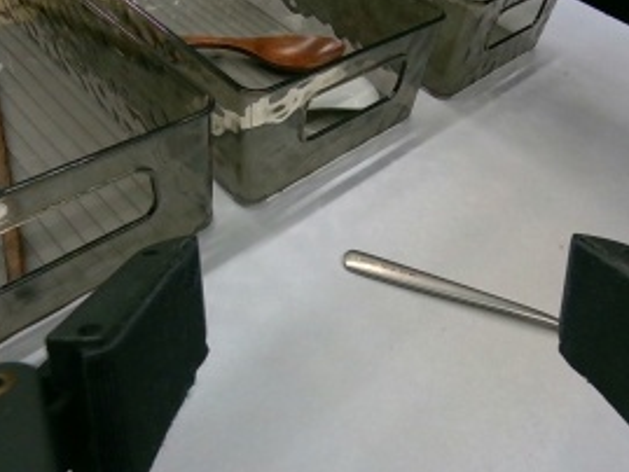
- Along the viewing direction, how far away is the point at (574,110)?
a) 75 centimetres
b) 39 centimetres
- b
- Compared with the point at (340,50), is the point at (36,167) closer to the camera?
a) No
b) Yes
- b
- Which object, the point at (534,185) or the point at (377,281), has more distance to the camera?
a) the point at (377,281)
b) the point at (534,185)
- b
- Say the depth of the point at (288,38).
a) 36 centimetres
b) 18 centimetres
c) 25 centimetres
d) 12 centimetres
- a
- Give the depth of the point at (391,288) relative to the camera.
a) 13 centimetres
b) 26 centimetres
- b
